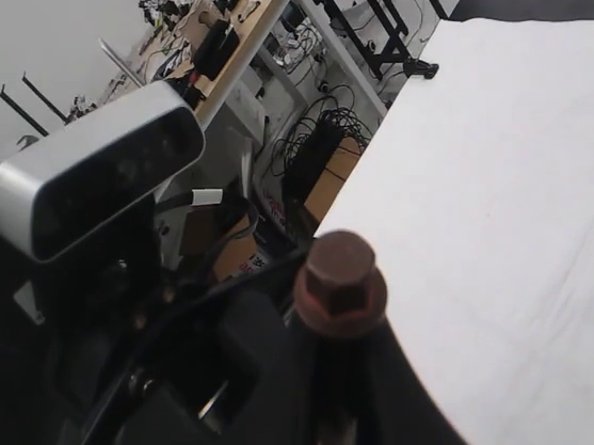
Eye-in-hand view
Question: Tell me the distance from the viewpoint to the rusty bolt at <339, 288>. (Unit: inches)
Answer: 3.3

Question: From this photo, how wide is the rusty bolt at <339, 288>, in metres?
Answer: 0.016

